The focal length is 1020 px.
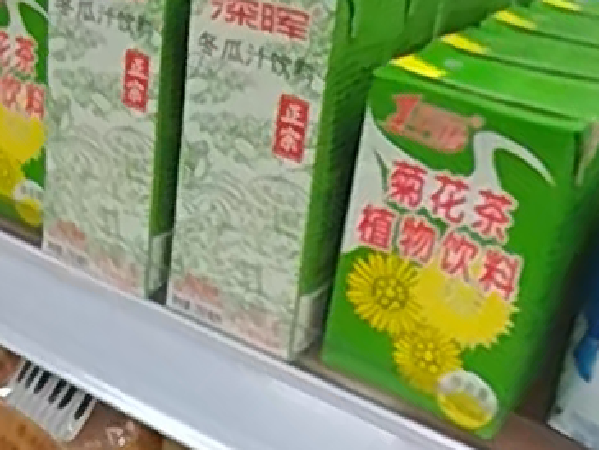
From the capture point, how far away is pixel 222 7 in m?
0.323

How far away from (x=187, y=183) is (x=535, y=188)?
11.9 cm

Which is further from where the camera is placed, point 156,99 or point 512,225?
point 156,99

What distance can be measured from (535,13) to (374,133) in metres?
0.118

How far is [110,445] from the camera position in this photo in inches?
18.55

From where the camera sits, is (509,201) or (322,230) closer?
(509,201)

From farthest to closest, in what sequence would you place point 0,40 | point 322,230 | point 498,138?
point 0,40
point 322,230
point 498,138

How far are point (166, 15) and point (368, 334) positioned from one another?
0.126 m

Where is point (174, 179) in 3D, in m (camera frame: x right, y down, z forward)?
(-0.044, -0.016, 0.358)

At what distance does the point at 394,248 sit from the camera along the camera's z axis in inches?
13.03

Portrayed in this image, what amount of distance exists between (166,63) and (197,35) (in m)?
0.016

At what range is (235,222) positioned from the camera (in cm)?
35.0

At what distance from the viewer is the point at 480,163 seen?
0.306 m

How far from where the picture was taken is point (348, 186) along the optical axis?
1.088ft

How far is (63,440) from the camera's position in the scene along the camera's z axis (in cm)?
47.5

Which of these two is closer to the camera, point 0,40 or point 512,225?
point 512,225

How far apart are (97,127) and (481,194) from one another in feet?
0.462

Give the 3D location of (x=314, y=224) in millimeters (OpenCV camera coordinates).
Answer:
(5, 0, 336)

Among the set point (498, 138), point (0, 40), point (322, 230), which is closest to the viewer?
point (498, 138)

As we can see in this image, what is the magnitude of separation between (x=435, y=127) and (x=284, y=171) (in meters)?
0.053

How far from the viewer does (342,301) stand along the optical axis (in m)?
0.348

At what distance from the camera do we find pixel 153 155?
1.175ft

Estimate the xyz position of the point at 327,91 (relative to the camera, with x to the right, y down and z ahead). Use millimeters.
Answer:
(8, -41, 315)
